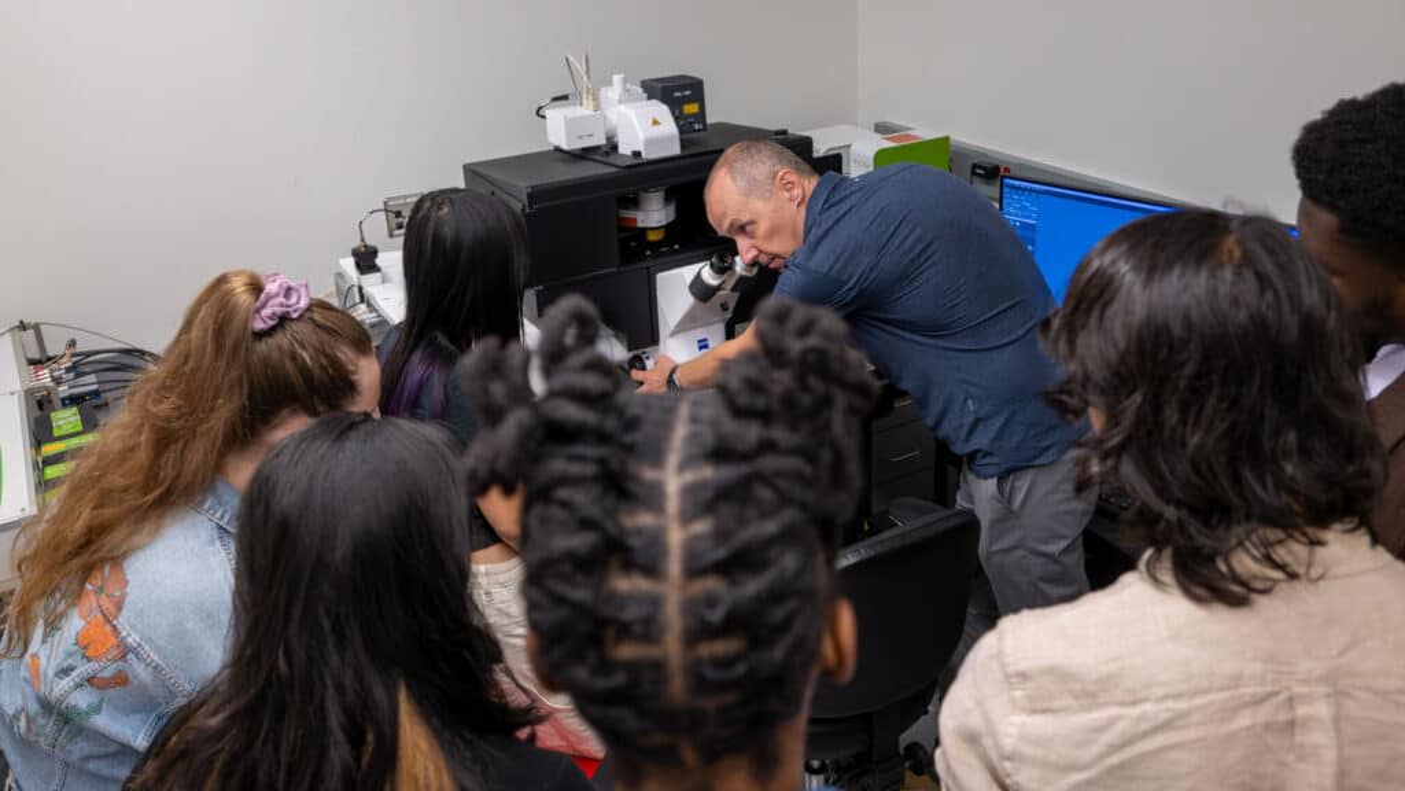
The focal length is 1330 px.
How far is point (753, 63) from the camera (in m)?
3.63
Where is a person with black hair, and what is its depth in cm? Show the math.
Position in the image: (427, 387)
Edges: (435, 192), (545, 746)
Size in pixels = √((545 - 435)² + (746 - 192)²) = 565 px
Physical size ≈ 90.2 cm
Distance from the camera = focal length · physical size / size in pixels = 1330 · 90.2 / 565 = 212.3 cm
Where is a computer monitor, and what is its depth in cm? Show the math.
Position in the image: (1065, 223)
Edges: (1010, 224), (1179, 208)
Size in pixels = √((1179 - 1010)² + (224 - 208)²) = 170 px
Physical size ≈ 33.7 cm
Distance from the camera = focal length · physical size / size in pixels = 1330 · 33.7 / 170 = 263.7 cm
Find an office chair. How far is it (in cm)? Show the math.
Position in the image: (892, 640)
Edges: (847, 790), (937, 506)
Size in pixels = √((937 - 847)² + (790 - 506)²) = 298 px
Physical size ≈ 46.1 cm
Distance from the camera = focal length · physical size / size in pixels = 1330 · 46.1 / 298 = 205.7 cm
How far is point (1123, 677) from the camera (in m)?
1.29
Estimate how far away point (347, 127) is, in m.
3.14
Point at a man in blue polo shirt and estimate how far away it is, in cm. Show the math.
Position in the image: (926, 335)
Edges: (762, 142), (1087, 588)
Size in pixels = √((1087 - 762)² + (588 - 142)²) = 552 px
Physical size ≈ 94.9 cm
Distance from the camera = focal length · physical size / size in pixels = 1330 · 94.9 / 552 = 228.7 cm
